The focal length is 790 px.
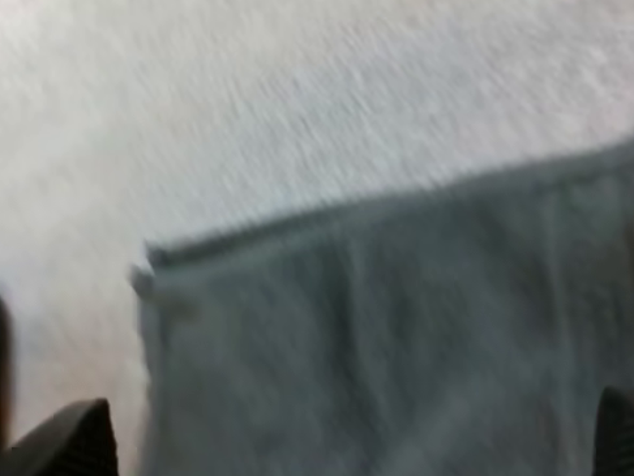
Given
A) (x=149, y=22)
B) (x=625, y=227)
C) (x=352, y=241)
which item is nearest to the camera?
(x=625, y=227)

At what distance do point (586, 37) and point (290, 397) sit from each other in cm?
16.8

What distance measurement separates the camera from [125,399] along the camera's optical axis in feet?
1.259

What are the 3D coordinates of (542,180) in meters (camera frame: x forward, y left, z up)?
(0.255, -0.072, 0.018)

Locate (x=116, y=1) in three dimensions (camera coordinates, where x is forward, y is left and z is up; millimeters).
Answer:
(428, 106, 125)

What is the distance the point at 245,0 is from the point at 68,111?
5.71 inches

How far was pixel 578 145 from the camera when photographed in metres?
0.248

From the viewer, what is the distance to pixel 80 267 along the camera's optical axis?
42.4cm

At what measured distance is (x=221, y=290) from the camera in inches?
13.73

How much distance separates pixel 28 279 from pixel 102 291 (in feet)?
0.245

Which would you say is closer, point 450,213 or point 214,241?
point 450,213

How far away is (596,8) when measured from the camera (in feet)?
0.819

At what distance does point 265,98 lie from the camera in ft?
1.128

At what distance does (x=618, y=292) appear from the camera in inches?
9.19

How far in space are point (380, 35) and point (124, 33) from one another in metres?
0.172

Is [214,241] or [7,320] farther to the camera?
[7,320]

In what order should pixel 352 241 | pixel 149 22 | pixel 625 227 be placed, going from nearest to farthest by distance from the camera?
pixel 625 227
pixel 352 241
pixel 149 22

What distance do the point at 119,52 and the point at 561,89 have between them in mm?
251

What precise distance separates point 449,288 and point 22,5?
0.357 metres

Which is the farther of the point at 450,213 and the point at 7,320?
the point at 7,320

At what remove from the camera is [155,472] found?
36.1cm

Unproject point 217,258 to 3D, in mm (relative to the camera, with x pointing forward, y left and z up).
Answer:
(353, 44, -9)

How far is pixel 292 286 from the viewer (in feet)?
1.048
